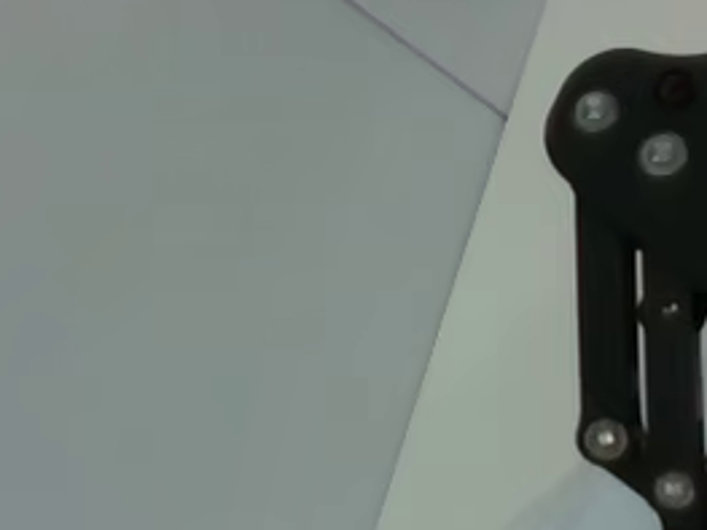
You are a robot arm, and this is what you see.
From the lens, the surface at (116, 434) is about 58.6 centimetres away.
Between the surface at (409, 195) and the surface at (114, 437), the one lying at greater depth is the surface at (409, 195).
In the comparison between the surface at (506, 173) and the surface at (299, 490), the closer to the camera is the surface at (299, 490).
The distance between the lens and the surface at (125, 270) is 61.9 centimetres.
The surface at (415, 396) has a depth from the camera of 67.6 centimetres.
